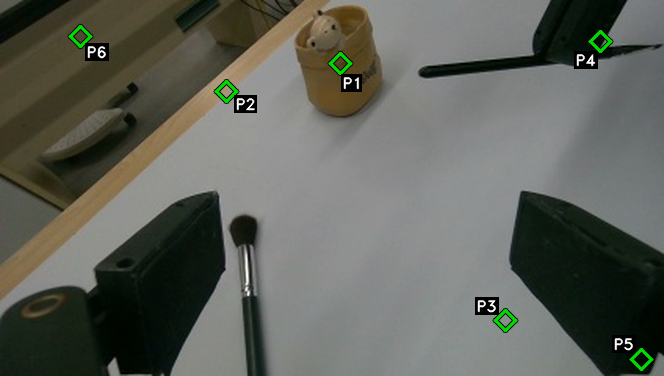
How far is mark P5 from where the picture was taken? ~6.3cm
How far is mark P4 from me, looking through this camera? ~16.6cm
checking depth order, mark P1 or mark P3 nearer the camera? mark P3
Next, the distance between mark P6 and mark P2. ~102.4cm
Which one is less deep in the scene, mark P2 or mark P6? mark P2
